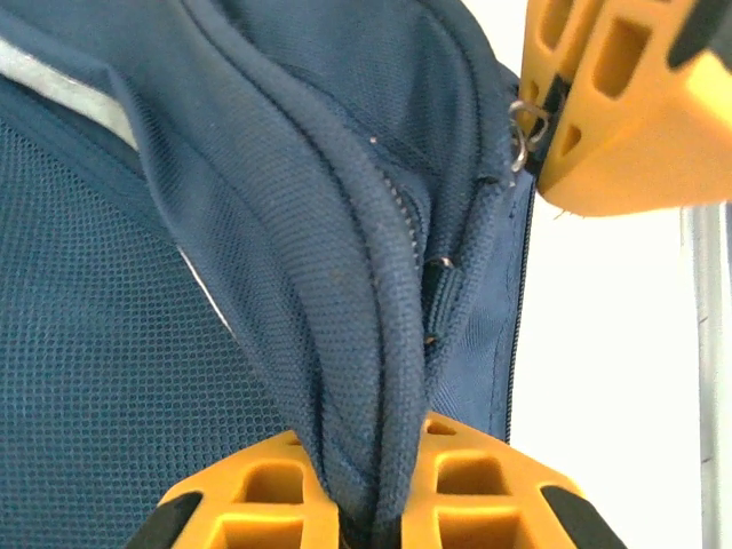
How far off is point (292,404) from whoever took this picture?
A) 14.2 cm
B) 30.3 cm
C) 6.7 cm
C
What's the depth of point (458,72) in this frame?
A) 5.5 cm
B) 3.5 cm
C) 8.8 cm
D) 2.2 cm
C
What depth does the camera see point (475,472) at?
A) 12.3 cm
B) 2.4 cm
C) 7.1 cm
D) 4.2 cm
C
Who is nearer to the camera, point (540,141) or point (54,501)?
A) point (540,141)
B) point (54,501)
A
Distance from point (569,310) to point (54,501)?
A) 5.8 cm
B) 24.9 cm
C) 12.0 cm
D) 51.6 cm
B
